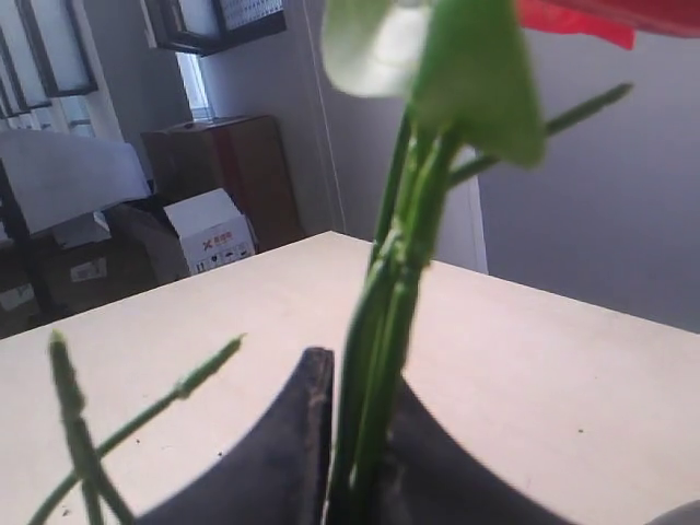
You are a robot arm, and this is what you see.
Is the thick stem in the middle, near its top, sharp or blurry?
Somewhat blurry
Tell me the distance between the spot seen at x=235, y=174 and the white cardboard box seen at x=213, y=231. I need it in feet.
0.8 ft
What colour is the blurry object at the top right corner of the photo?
The object at the top right corner is red.
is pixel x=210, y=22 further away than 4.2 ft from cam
yes
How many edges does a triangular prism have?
Nine edges
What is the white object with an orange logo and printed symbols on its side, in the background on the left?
It is a cardboard box.
